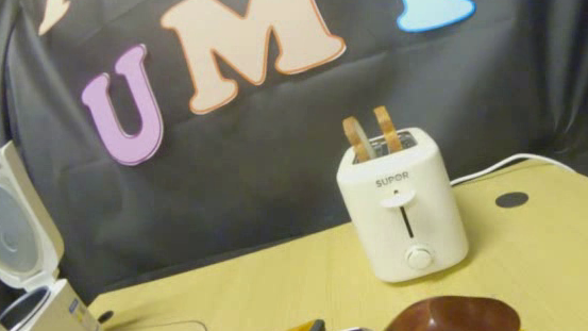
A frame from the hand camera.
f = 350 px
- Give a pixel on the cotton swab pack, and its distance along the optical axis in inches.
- I can't tell, because I don't see any cotton swab pack.
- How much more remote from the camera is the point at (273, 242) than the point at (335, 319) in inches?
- 16.9 inches
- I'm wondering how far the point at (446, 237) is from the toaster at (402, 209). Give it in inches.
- 2.5 inches
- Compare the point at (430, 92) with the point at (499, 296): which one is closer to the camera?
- The point at (499, 296)
